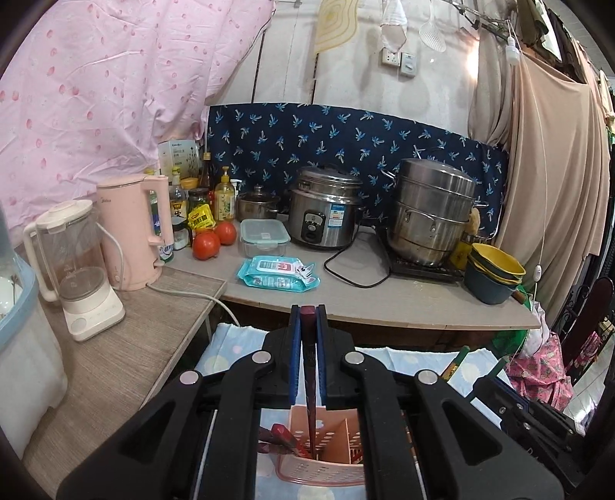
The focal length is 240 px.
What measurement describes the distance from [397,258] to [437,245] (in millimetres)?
142

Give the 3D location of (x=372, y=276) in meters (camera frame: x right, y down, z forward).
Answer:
(0.195, 0.082, 0.700)

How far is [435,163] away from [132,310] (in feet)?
2.873

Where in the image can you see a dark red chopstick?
(309, 369)

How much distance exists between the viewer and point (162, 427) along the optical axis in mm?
48

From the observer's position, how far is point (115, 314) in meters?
0.320

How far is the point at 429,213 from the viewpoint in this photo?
62.7 centimetres

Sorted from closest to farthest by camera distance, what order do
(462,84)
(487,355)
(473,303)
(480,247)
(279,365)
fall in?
1. (279,365)
2. (487,355)
3. (473,303)
4. (480,247)
5. (462,84)

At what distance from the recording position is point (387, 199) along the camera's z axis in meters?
1.025

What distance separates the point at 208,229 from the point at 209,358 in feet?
1.653

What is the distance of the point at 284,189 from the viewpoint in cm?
104.0

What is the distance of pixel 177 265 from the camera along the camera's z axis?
59.9cm

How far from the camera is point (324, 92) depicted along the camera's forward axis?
914 millimetres

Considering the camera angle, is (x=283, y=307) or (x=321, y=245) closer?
(x=283, y=307)

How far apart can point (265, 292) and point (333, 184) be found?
1.283 feet

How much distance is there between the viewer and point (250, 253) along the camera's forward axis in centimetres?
67.0

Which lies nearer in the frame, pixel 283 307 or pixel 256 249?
pixel 283 307

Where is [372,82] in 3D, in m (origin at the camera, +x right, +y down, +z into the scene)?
(0.299, -0.775, 0.869)

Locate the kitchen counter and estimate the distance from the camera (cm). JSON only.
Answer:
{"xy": [384, 300], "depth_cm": 59.2}
